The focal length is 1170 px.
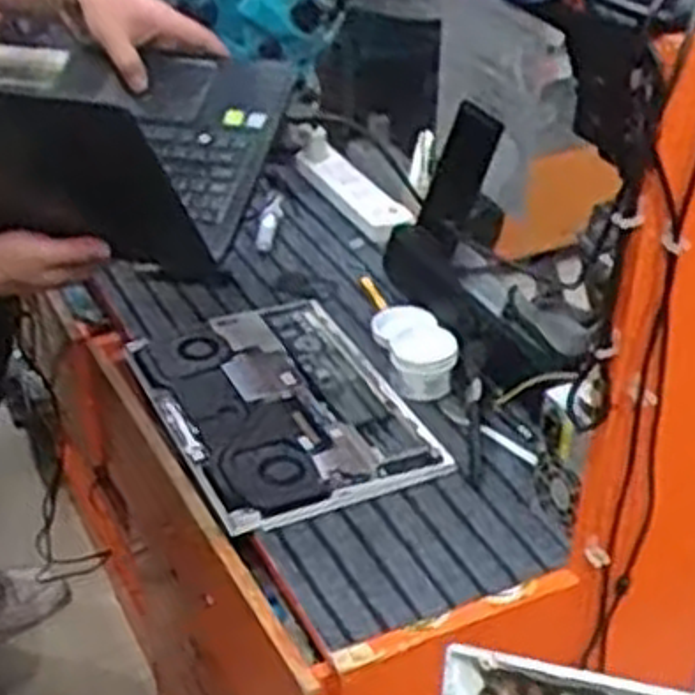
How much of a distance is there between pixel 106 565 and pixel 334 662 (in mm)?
1128

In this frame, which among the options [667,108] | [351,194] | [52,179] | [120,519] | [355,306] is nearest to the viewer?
[667,108]

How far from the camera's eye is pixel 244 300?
5.224ft

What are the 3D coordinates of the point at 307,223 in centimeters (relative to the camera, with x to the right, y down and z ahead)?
(-5.9, -18.3, 176.9)

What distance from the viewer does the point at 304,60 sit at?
1.767m

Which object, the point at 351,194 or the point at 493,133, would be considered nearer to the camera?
the point at 493,133

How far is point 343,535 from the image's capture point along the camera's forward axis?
47.54 inches

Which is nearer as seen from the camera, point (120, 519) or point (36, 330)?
point (36, 330)

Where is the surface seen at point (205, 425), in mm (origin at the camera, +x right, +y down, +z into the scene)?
(-162, 90, 1327)

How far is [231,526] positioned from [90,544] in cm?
98.5

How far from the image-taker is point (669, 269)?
0.936 m

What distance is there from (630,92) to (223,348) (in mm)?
698

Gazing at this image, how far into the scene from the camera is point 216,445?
131.4cm

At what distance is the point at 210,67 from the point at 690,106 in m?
0.589

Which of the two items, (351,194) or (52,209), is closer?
(52,209)

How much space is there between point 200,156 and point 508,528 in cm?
49.5

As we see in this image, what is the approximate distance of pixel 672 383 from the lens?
3.327 ft

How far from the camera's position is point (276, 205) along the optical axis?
5.656ft

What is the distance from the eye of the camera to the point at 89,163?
1069 mm

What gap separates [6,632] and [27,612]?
0.203 ft

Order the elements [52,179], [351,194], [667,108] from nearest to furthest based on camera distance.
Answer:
[667,108], [52,179], [351,194]

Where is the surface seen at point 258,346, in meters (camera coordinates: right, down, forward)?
(-0.111, 0.000, 1.464)

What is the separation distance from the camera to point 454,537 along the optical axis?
1.220 metres
